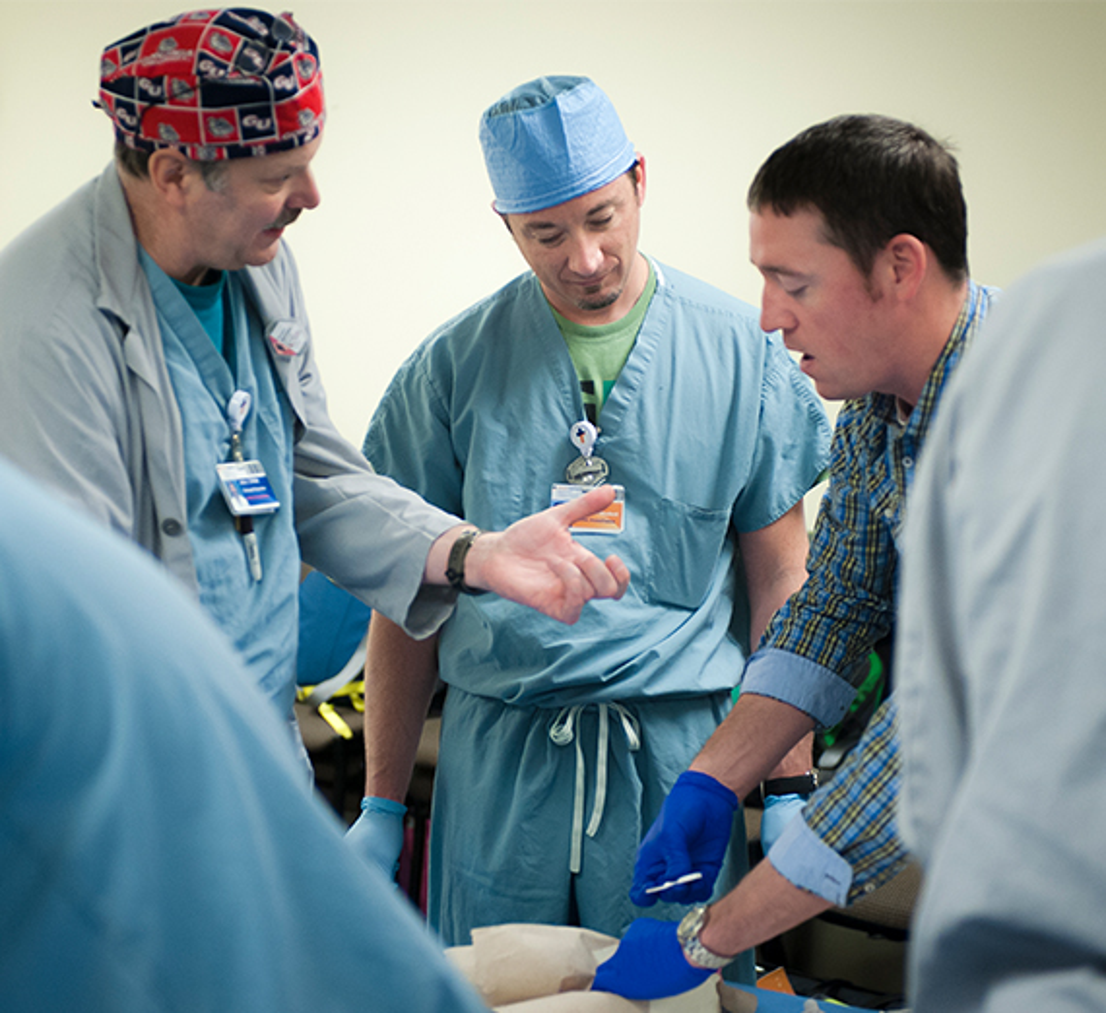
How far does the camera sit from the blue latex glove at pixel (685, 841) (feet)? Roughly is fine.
6
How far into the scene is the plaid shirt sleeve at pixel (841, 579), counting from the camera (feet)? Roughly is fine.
6
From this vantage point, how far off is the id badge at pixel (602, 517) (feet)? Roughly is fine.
6
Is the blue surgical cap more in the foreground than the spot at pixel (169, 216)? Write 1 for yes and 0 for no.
0
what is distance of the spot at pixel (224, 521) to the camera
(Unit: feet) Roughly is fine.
6
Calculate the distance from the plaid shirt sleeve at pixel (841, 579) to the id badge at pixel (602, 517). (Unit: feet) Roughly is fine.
1
